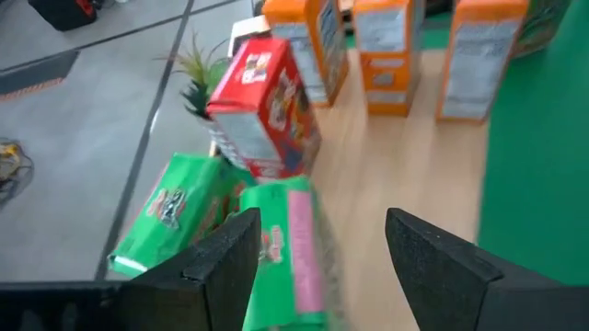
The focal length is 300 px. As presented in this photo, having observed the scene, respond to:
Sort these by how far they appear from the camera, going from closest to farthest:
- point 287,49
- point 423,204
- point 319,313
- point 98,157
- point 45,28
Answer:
point 319,313 → point 287,49 → point 423,204 → point 98,157 → point 45,28

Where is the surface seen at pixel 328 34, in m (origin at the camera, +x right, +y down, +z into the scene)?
(0.029, -0.127, 0.282)

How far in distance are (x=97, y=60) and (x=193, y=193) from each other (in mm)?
3267

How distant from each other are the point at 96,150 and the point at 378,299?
2.29 m

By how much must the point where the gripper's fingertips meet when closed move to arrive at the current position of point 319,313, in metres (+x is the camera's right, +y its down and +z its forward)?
(-0.001, 0.037, 0.004)

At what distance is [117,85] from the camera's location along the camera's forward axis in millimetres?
2372

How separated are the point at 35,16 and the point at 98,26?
1369mm

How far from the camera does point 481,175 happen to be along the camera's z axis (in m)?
0.25

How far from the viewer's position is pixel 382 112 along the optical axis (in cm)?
30.4

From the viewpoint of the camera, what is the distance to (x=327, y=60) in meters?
0.29

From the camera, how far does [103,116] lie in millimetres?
2194

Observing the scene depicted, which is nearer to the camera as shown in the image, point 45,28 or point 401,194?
point 401,194

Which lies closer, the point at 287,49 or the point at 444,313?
the point at 444,313

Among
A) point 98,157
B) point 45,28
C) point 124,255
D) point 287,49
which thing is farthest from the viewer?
point 45,28

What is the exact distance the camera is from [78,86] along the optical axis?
8.320ft

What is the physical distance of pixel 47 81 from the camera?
275.1 centimetres

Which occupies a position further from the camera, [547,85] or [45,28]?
[45,28]

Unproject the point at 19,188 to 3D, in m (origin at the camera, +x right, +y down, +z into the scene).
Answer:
(-1.891, 0.141, 2.011)

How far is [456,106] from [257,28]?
430 millimetres

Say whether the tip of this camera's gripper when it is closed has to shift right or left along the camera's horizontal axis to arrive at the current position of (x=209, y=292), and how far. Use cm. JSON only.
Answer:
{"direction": "left", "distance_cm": 2.8}

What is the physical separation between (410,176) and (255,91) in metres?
0.16

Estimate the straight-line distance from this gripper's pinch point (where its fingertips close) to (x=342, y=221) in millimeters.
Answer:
155

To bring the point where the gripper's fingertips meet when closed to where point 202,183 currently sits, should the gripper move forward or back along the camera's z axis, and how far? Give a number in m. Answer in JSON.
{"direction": "forward", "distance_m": 0.055}

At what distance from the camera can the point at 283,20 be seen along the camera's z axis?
0.25 meters

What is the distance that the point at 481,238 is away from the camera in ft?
1.16

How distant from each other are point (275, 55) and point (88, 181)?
6.881 ft

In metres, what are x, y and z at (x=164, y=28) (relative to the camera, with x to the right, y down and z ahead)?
(-1.208, -1.276, 2.689)
